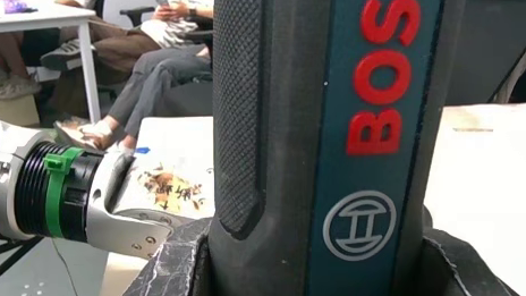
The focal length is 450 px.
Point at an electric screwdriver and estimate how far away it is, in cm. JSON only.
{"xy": [339, 6], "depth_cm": 5.5}
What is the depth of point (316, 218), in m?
0.063
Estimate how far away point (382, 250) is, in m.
0.068
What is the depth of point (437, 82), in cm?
6.1
